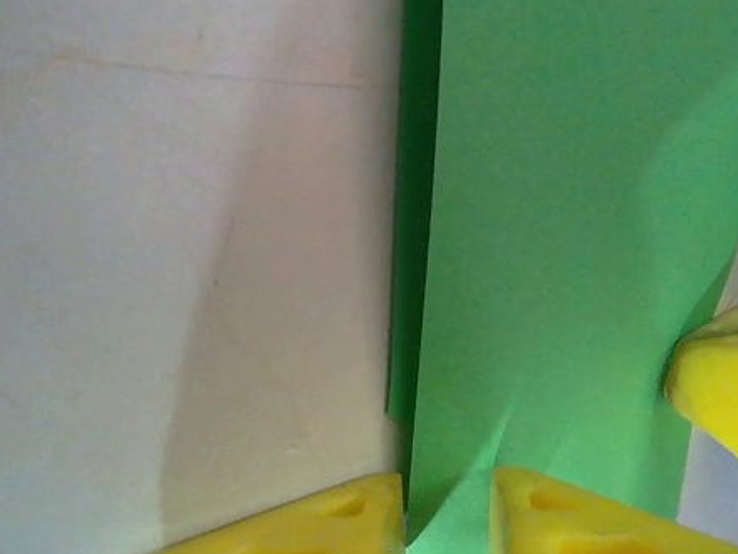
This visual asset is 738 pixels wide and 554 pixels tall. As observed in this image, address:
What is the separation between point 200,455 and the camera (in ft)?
0.235

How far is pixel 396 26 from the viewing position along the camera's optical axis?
7.0 cm

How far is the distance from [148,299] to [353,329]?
2.5 centimetres

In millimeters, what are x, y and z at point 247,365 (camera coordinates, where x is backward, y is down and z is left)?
(-72, 9, 13)

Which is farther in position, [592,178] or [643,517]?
[592,178]

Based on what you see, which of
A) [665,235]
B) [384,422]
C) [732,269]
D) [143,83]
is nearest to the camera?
[143,83]

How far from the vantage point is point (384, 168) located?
0.247ft

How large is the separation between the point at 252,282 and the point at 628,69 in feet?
0.209

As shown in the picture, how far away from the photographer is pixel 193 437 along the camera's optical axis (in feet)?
0.230

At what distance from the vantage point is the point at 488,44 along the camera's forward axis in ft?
0.249

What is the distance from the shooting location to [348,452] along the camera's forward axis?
0.085 metres

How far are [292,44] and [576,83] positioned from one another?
0.043 m

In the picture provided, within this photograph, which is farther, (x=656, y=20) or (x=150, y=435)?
(x=656, y=20)

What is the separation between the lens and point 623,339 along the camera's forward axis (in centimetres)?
12.0

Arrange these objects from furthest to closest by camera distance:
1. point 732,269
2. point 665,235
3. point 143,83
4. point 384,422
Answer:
point 732,269 → point 665,235 → point 384,422 → point 143,83

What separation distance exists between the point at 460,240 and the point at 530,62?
0.024m

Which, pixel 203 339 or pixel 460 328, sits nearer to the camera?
pixel 203 339

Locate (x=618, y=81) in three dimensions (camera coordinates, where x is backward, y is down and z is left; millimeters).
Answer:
(-93, -29, -36)

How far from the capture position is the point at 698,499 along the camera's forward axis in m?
0.183

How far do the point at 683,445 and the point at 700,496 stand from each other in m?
0.039

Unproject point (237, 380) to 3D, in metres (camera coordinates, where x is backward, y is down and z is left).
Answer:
(-0.072, 0.011, 0.014)

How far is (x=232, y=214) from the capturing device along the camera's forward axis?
0.066m

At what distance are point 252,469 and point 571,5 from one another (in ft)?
0.225
